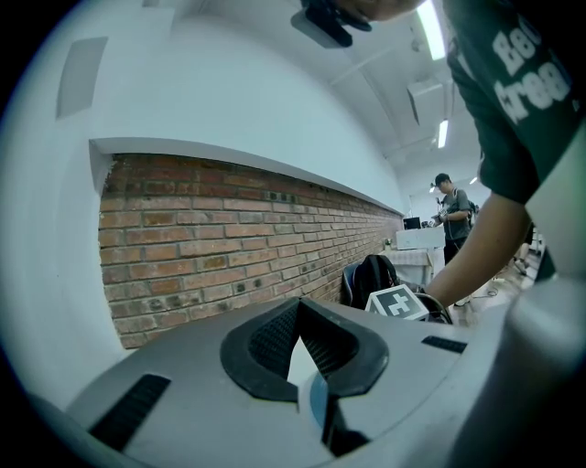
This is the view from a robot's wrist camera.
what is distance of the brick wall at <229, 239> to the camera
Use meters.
approx. 0.52 m
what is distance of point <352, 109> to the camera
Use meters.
approx. 1.68 m
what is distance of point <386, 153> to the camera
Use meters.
approx. 2.84 m
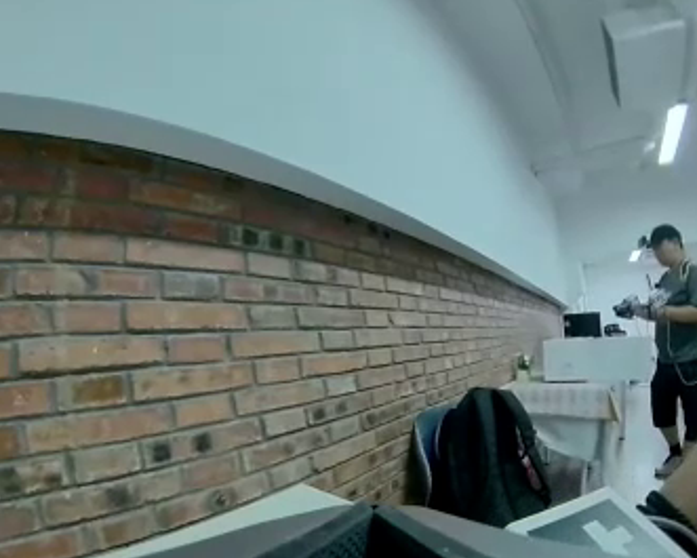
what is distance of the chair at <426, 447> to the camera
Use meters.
approx. 0.88 m
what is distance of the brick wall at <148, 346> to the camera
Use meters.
approx. 0.48 m
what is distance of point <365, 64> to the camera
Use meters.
approx. 0.92 m
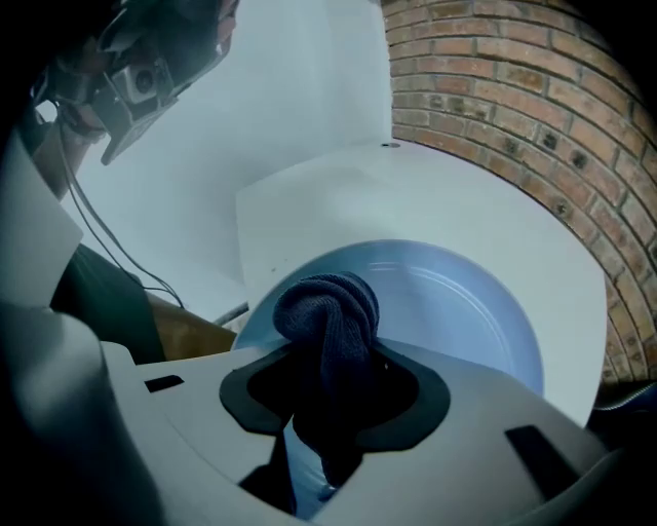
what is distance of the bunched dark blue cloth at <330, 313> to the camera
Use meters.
approx. 0.08 m
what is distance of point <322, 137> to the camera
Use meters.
approx. 0.42 m
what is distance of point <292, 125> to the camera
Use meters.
approx. 0.36 m
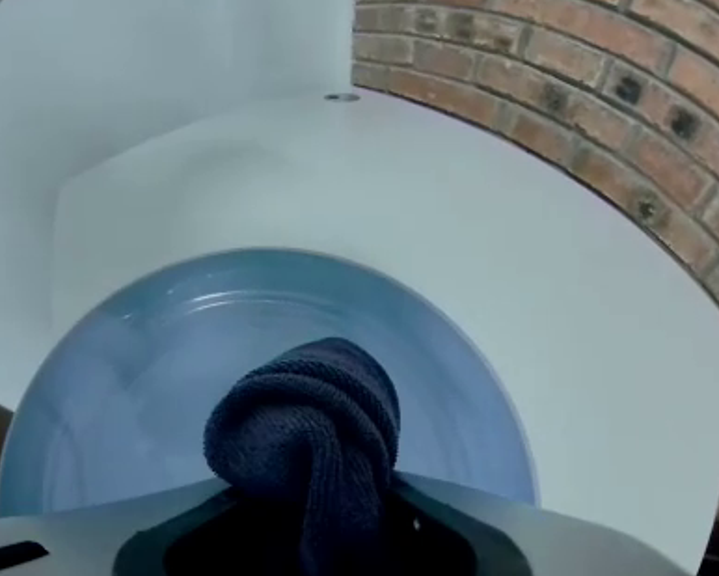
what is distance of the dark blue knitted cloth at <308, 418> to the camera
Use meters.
approx. 0.07 m
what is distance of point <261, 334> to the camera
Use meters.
approx. 0.15 m
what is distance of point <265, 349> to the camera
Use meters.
approx. 0.14 m
